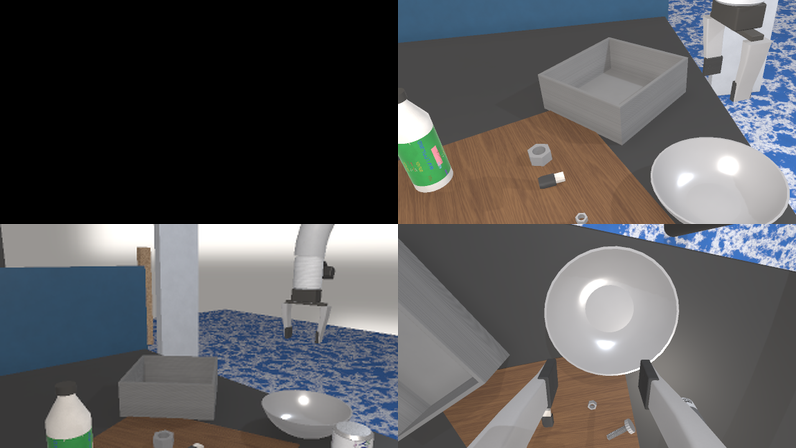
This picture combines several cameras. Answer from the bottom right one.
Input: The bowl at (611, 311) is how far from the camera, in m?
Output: approx. 0.328m
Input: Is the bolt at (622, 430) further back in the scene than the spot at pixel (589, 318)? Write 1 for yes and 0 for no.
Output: 1
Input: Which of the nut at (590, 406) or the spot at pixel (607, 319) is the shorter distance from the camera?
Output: the spot at pixel (607, 319)
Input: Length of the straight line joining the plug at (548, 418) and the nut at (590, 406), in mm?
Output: approx. 92mm
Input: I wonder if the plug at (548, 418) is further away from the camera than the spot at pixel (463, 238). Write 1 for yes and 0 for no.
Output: 1
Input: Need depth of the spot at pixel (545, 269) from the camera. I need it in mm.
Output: approx. 309mm
